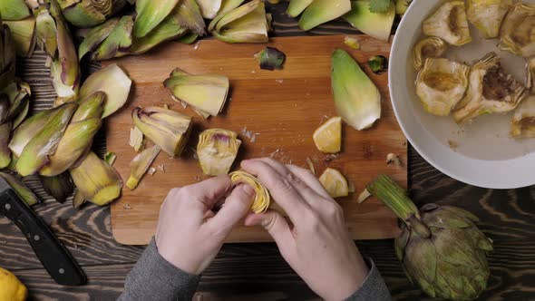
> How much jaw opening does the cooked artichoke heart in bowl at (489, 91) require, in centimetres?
6.9 cm
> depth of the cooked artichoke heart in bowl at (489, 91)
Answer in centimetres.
103.5 cm
